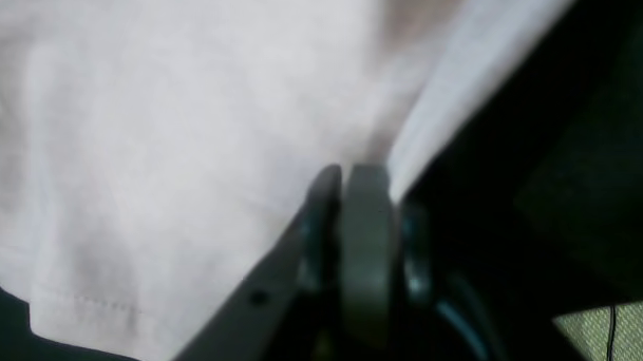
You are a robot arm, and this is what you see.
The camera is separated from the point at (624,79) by 9 centimetres.
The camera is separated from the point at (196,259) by 15 centimetres.
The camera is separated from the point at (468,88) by 10 centimetres.
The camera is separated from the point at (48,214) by 17 centimetres.
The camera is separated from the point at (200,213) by 14 centimetres.
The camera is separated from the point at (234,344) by 7 centimetres.
